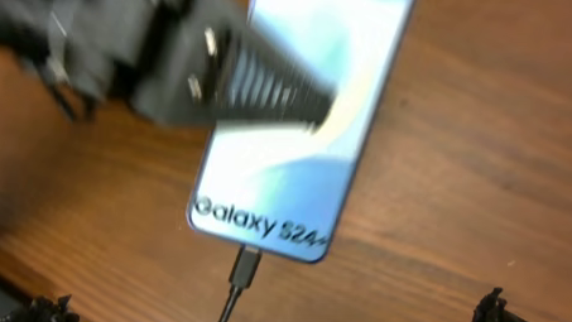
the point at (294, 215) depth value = 21 cm
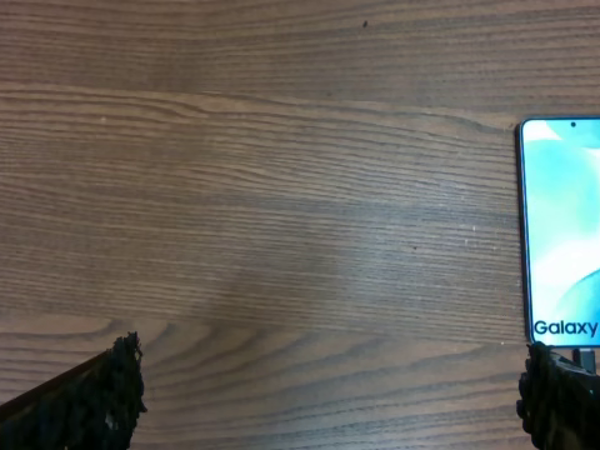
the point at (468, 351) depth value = 26 cm
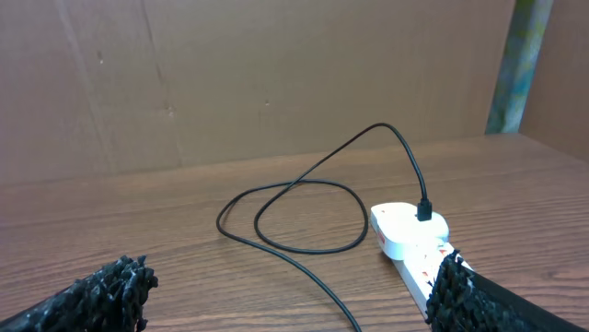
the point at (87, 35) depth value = 52 cm
